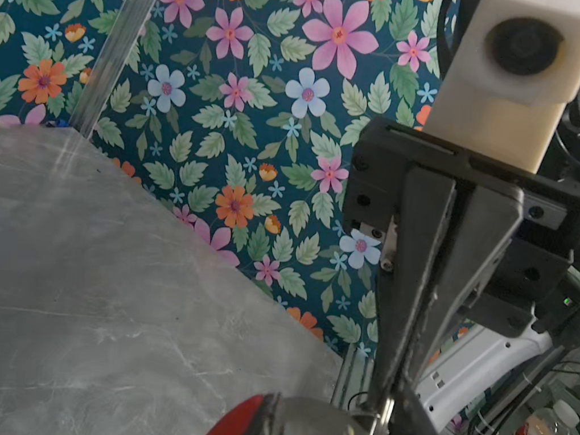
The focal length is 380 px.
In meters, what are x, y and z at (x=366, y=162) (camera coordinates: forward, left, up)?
(0.168, -0.035, 0.023)

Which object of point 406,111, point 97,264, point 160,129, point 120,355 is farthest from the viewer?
point 160,129

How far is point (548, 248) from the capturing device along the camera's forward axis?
156 millimetres

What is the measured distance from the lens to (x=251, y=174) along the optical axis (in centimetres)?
80.3

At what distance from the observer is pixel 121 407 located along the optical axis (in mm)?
462

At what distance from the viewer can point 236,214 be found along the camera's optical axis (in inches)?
32.74

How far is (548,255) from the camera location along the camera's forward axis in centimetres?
15.5

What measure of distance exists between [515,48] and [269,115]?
0.679 m

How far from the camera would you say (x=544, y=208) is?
5.79 inches

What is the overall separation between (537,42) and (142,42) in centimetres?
85.4

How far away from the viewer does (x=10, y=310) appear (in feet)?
1.573

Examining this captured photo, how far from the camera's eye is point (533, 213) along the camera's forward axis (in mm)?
153

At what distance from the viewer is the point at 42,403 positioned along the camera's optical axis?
426 mm

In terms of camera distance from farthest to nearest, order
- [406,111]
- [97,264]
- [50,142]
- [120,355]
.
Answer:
[50,142] > [406,111] > [97,264] > [120,355]

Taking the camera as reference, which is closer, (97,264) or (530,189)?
(530,189)

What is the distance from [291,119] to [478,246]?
652 millimetres

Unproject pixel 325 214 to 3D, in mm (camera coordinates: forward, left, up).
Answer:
(770, -75, 7)

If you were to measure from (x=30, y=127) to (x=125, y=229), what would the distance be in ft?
0.878

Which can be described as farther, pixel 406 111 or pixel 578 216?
pixel 406 111

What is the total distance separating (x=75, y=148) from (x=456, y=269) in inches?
31.94

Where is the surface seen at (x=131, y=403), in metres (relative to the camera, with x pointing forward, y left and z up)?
(0.472, 0.173, -0.194)

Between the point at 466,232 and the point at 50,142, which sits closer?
the point at 466,232

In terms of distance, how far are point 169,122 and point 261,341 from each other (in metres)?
0.465
